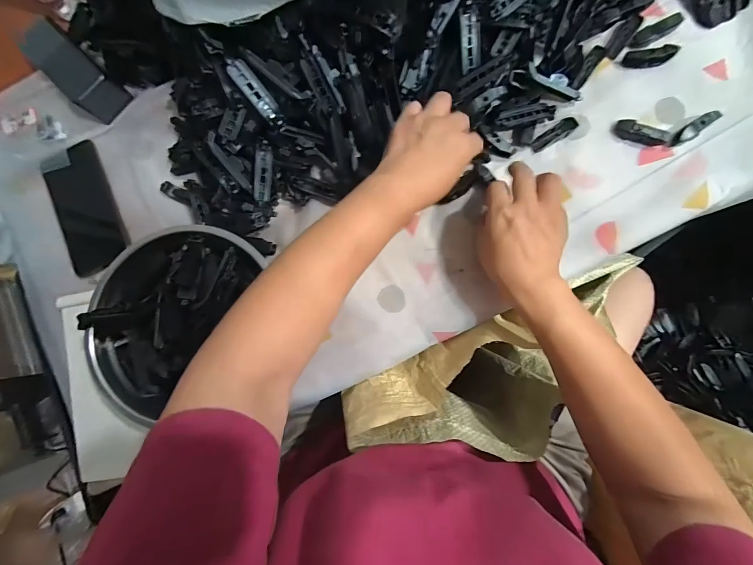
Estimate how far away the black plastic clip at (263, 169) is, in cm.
38.4
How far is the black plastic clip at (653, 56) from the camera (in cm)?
37.5
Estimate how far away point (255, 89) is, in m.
0.339
